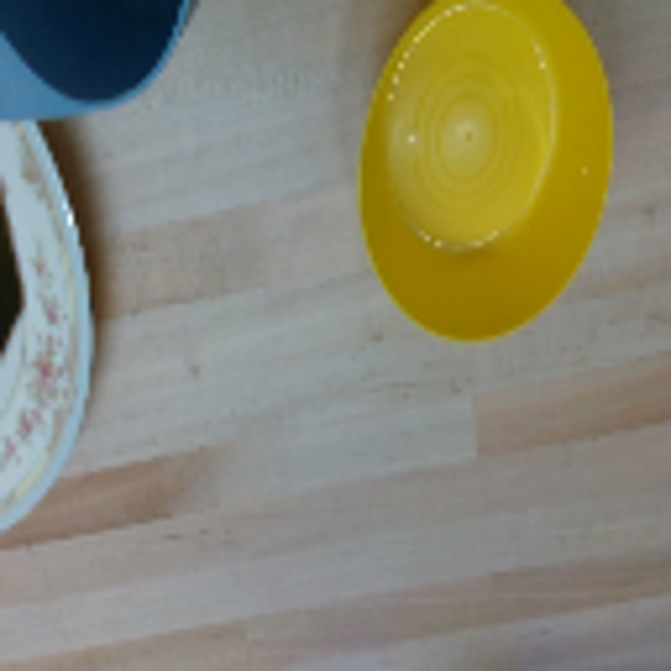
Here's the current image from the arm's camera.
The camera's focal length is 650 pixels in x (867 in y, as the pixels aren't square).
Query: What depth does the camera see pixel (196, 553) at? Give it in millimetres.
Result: 423 mm.
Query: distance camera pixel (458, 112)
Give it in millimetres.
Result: 326 mm.
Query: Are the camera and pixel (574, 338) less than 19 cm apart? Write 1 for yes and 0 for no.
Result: 0
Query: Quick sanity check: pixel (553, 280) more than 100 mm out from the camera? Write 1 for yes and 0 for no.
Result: 1
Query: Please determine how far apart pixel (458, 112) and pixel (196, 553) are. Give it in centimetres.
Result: 26 cm.
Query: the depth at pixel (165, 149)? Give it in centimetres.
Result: 33 cm.
